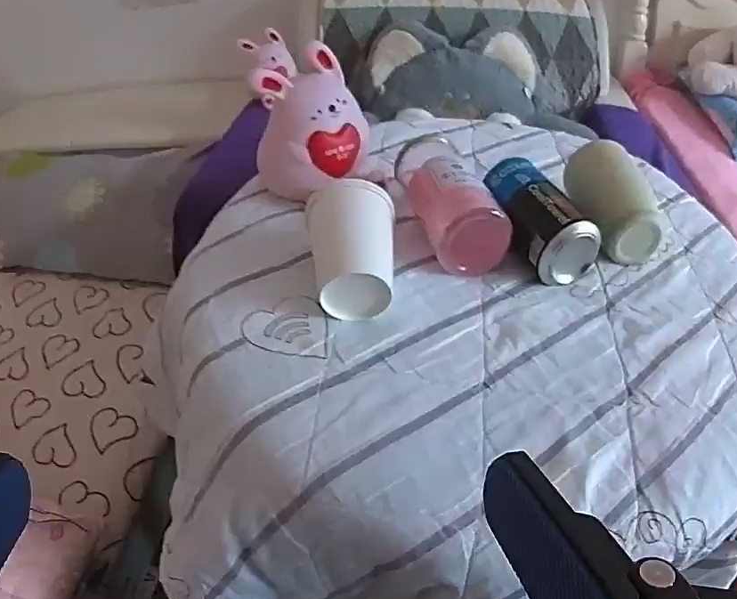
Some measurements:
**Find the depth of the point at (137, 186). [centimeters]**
108.5 cm

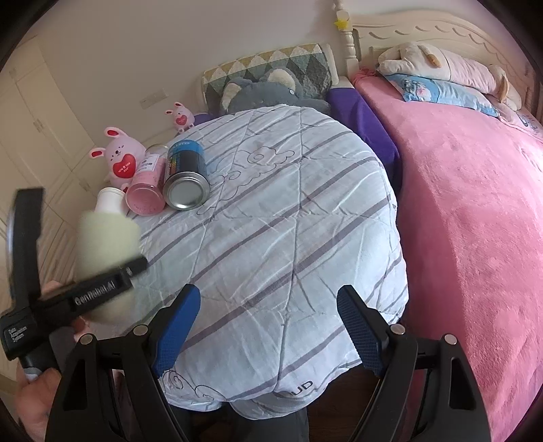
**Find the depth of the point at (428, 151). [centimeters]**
40.5 cm

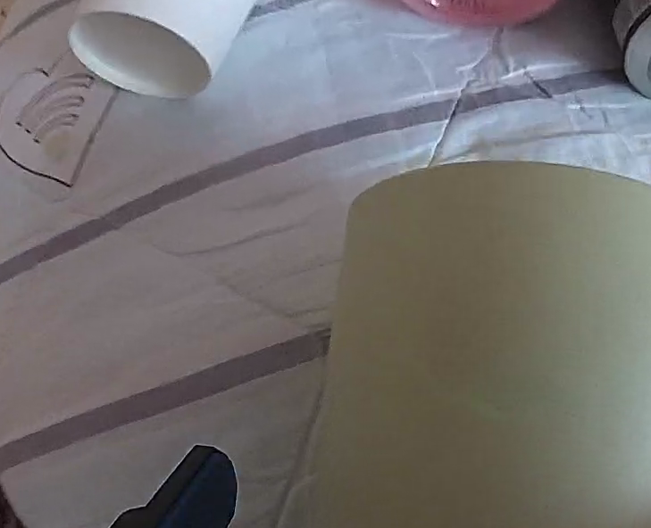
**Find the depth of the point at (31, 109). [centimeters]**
19.1 cm

